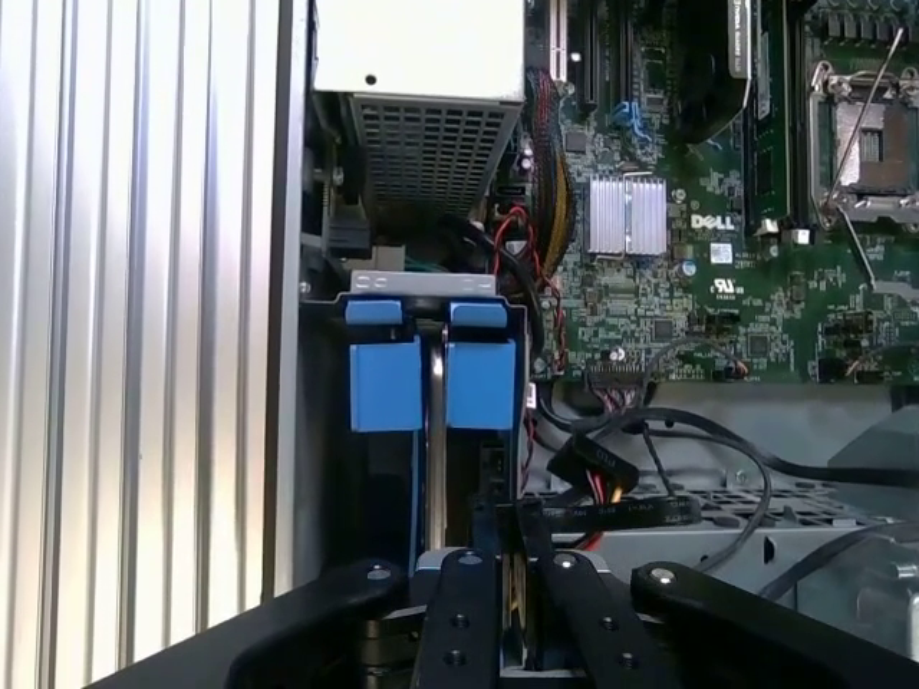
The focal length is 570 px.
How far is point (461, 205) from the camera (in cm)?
27.2
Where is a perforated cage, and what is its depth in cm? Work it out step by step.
Pixel: (432, 151)
Endpoints: (365, 152), (498, 159)
Apparent size = √((498 - 365)² + (159 - 152)²) = 133 px
Physical size ≈ 5.0 cm
Depth = focal length · physical size / apparent size = 570 · 5.0 / 133 = 21.4 cm
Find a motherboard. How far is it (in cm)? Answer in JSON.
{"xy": [707, 237], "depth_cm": 32.8}
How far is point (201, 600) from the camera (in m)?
0.302
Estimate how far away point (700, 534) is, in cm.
23.8
